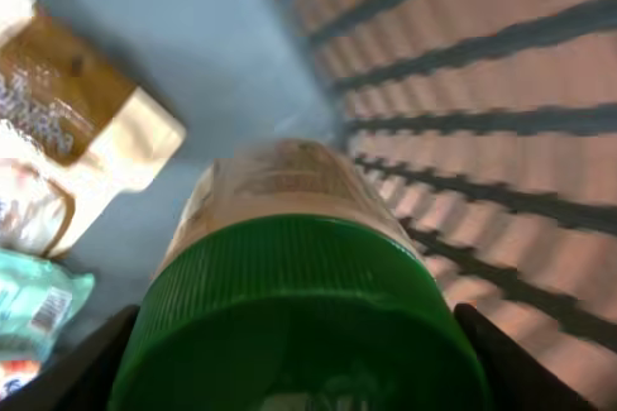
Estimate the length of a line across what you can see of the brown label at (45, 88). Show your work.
Physical size: about 6.5 cm
Edges: (16, 129), (80, 39)
Apparent size = sqrt((80 - 16)^2 + (129 - 39)^2) = 110 px
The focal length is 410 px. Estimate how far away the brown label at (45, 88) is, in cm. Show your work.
Distance from the camera = focal length * physical size / apparent size = 410 * 6.5 / 110 = 24.2 cm
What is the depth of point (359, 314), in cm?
6.2
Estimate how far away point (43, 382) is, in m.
0.061
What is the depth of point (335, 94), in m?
0.292
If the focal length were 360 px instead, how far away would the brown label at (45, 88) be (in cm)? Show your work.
Distance from the camera = focal length * physical size / apparent size = 360 * 6.5 / 110 = 21.3 cm
